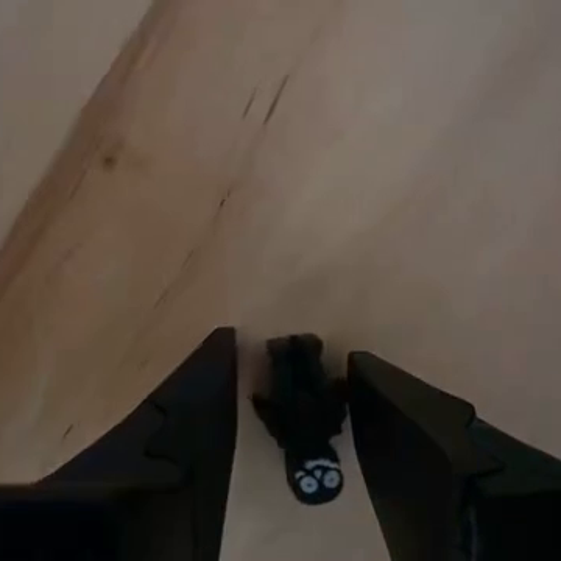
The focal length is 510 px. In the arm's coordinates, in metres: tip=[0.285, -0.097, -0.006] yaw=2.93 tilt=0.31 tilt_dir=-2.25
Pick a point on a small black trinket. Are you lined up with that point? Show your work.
Small black trinket: pixel (298, 419)
Where the gripper would land: (303, 373)
Error right in the picture ≈ -0.001 m
Error up in the picture ≈ -0.009 m
Picture right, in the arm's axes = (cos(yaw), sin(yaw)) = (cos(2.93), sin(2.93)) = (-0.978, 0.210)
Picture up, in the arm's axes = (-sin(yaw), cos(yaw)) = (-0.210, -0.978)
Move = error right × picture right + error up × picture up = -0.001 × (-0.978, 0.210) + (-0.009) × (-0.210, -0.978) = (0.003, 0.009) m
Goal = tip + move = (0.285, -0.097) + (0.003, 0.009) = (0.288, -0.088) m
Distance to move = √(0.003² + 0.009²) = 0.009 m
Lined up (within 0.02 m)? 0.009 < 0.02, so yes
